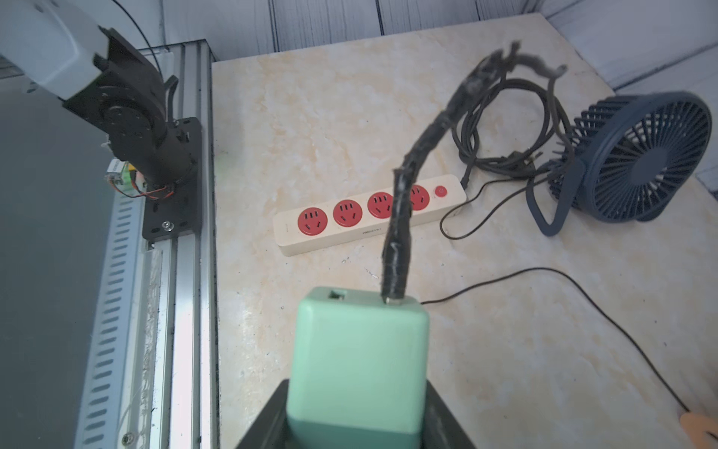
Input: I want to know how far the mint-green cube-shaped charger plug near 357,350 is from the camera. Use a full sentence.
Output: The mint-green cube-shaped charger plug near 357,350 is at a depth of 0.074 metres.
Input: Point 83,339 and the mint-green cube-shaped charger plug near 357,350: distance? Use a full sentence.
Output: Point 83,339 and the mint-green cube-shaped charger plug near 357,350 are 0.379 metres apart.
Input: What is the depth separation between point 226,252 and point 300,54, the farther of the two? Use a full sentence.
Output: The extra depth of point 300,54 over point 226,252 is 0.159 metres.
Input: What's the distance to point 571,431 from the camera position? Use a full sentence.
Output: Point 571,431 is at a depth of 0.246 metres.
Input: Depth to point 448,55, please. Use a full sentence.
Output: In this image, the depth of point 448,55 is roughly 0.479 metres.
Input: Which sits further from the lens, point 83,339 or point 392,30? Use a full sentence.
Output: Comparing how far point 392,30 and point 83,339 are from the camera, the farther is point 392,30.
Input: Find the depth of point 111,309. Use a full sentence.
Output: The distance from the camera to point 111,309 is 0.295 metres.
